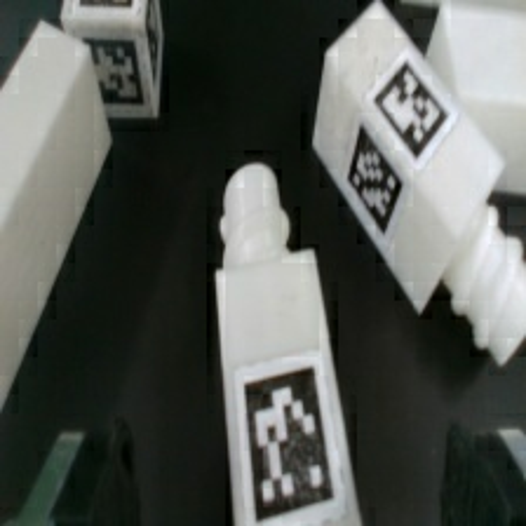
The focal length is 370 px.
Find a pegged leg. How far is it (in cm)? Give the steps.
Location: (278, 353)
Opposite edges: (224, 356), (331, 341)
Size in the image = √((331 - 224)² + (356 - 341)²) = 108 px
Actual size ≈ 3.0 cm
Depth = focal length · actual size / size in the image = 370 · 3.0 / 108 = 10.3 cm
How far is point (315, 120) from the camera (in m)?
0.171
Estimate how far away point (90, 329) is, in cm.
13.3
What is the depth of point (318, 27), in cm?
19.0
